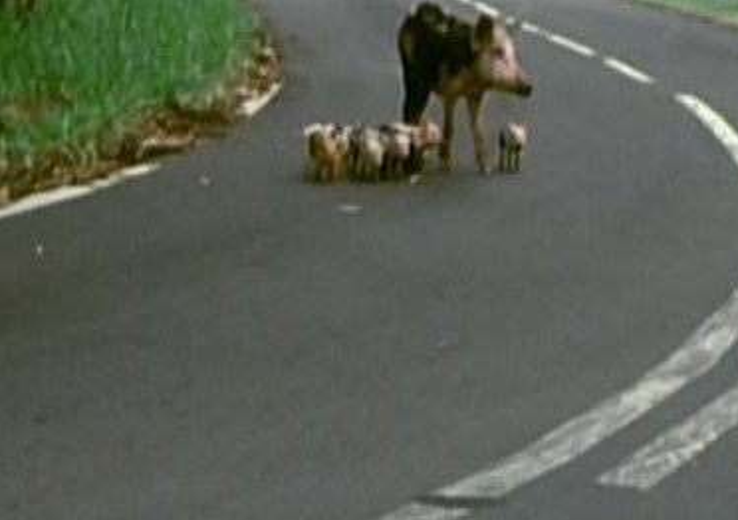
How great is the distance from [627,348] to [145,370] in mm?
1528

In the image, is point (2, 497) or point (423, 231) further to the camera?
point (423, 231)

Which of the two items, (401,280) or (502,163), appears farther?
(502,163)

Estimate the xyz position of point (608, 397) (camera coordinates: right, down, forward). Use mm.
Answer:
(668, 386, 6852)

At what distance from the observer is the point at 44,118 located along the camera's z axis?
1235cm

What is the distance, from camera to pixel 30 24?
50.2ft

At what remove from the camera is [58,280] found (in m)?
8.45

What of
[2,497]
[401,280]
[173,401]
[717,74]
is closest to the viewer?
[2,497]

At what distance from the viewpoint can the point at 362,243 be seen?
9.43 m

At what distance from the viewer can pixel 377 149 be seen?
1111 cm

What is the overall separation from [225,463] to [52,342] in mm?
1519

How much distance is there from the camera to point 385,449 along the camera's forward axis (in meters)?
6.23

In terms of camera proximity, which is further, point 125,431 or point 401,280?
point 401,280

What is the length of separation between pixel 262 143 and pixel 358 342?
17.4 ft

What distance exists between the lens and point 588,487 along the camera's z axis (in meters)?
5.92

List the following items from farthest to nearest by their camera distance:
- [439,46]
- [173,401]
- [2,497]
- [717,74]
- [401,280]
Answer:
[717,74] > [439,46] > [401,280] > [173,401] > [2,497]

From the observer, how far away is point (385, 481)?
5913 mm

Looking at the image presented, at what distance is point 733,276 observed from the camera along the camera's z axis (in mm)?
8854

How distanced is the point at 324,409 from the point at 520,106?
8419mm

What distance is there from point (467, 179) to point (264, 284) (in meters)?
3.01

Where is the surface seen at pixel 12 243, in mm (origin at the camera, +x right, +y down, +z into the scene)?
(-1357, -64, 9227)

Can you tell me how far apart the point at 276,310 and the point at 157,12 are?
965 cm

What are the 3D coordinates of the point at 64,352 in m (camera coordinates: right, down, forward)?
(-0.91, 0.28, 7.27)
